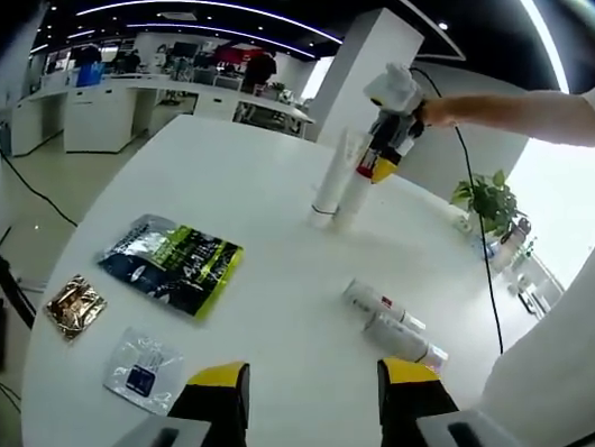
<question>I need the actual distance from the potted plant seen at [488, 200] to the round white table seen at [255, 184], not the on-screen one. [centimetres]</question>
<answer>101.8 cm</answer>
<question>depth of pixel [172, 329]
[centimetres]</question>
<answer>18.0 cm</answer>
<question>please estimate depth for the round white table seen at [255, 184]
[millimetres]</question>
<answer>484 mm</answer>
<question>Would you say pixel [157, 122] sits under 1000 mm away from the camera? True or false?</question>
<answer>false</answer>
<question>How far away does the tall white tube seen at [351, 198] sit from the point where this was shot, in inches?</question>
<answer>16.0 in</answer>
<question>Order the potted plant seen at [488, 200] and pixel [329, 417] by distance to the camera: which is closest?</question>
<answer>pixel [329, 417]</answer>
